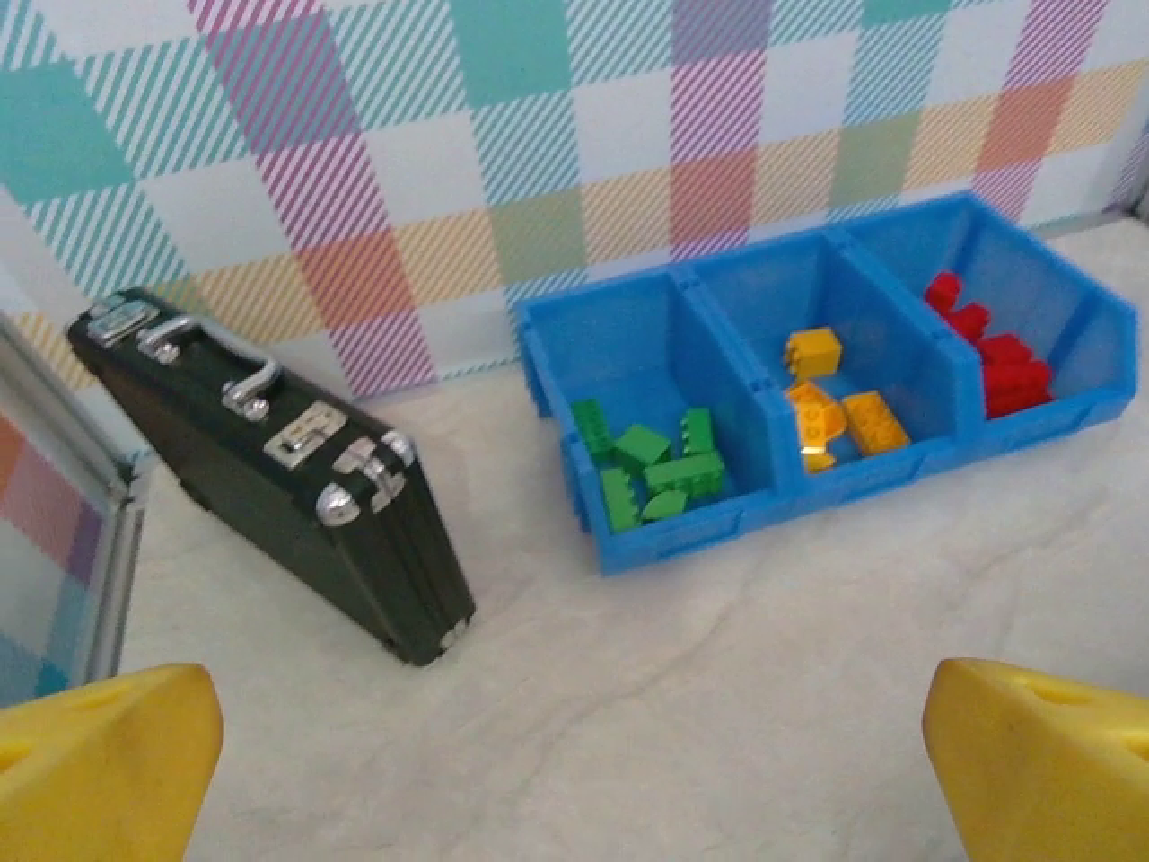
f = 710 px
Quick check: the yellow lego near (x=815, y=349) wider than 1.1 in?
yes
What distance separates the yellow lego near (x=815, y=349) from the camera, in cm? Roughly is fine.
66 cm
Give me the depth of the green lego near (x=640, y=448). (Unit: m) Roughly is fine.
0.60 m
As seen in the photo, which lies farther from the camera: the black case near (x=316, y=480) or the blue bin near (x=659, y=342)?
the blue bin
